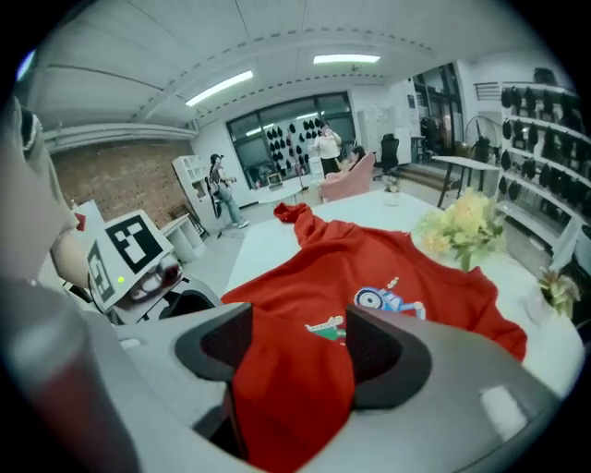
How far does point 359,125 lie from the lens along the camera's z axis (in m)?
3.01

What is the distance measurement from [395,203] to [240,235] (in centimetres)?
248.5

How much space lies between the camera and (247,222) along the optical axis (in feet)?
9.31

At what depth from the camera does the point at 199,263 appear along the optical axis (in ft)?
6.59

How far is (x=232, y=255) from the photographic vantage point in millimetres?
1952

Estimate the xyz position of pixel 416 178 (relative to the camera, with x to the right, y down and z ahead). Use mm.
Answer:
(2818, -1354, 2498)

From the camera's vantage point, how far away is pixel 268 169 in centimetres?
393.6

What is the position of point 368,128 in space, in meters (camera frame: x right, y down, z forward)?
(1.890, -2.753, 2.778)

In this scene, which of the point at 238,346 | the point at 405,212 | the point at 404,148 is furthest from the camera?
the point at 404,148

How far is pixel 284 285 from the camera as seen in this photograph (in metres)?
0.24

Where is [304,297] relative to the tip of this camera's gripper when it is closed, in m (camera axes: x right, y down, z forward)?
(0.022, 0.044, 0.105)

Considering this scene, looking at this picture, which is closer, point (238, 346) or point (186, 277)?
point (238, 346)

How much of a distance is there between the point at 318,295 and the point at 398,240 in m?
0.19

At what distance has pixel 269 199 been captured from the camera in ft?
4.61

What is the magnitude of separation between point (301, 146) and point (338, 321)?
14.492 ft

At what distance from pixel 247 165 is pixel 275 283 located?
444.6 cm

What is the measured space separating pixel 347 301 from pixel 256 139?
14.967ft

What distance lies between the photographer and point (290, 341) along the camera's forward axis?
0.16m

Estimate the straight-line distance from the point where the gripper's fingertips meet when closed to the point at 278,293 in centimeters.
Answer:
13.0

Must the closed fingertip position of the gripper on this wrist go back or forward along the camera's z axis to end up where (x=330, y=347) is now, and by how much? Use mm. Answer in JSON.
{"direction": "forward", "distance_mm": 32}

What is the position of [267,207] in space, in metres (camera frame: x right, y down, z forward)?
(-0.692, -0.753, 3.469)

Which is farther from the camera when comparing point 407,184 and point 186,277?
point 407,184

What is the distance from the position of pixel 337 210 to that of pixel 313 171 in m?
3.47

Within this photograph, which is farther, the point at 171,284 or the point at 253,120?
the point at 253,120

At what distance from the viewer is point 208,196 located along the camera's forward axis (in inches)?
125.90

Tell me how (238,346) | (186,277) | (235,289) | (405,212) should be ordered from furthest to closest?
(405,212), (235,289), (186,277), (238,346)

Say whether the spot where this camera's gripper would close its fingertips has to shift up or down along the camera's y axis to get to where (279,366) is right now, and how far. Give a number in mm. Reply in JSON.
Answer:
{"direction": "down", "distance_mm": 102}
